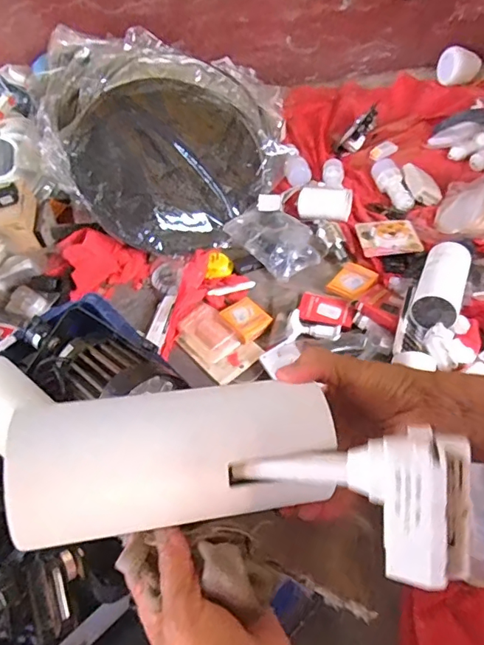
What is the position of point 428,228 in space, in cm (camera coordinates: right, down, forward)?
(41.2, -20.8, 110.7)

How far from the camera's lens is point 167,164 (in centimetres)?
111.5

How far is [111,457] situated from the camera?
10.24 inches

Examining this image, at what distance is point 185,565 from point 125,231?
2.901ft

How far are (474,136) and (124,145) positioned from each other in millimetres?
844

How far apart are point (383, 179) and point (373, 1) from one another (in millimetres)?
536

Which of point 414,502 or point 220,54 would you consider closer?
point 414,502

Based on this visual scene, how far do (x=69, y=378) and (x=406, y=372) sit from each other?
1.336ft

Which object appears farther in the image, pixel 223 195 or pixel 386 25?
pixel 386 25

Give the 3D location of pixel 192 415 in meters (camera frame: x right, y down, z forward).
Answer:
(-0.028, 0.053, 0.284)

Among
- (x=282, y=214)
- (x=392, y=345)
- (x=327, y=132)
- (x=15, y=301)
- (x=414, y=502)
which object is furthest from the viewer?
(x=327, y=132)

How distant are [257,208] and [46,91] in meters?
0.58

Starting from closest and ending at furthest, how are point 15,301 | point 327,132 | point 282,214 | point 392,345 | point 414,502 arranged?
point 414,502 < point 392,345 < point 15,301 < point 282,214 < point 327,132

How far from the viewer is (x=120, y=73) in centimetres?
116.5

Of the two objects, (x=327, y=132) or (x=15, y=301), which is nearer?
(x=15, y=301)

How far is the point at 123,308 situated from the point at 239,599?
0.86 metres

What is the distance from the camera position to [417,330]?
90.0 centimetres

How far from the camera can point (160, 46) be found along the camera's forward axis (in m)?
1.25

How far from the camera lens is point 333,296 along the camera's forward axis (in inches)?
39.39

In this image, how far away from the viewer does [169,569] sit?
0.27 meters

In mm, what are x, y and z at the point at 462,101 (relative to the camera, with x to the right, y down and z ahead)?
(625, -627, 1419)

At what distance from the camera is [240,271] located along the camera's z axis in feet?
3.56

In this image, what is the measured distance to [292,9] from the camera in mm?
1326
